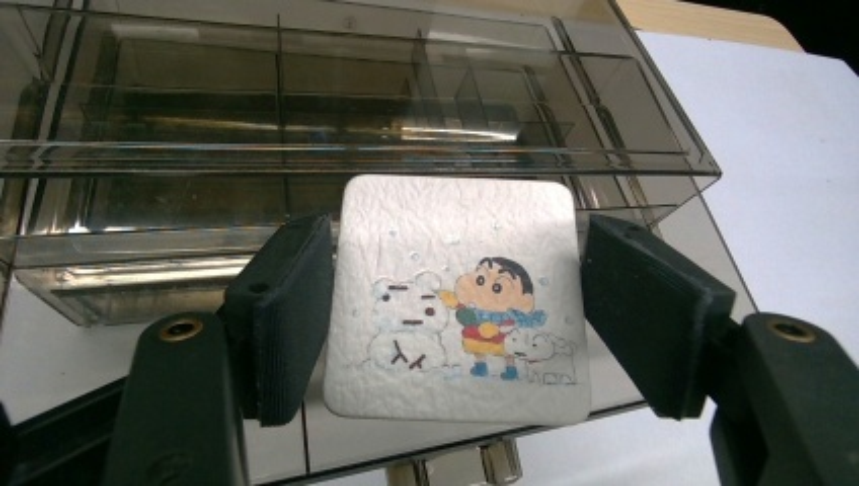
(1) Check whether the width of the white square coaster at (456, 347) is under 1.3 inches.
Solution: no
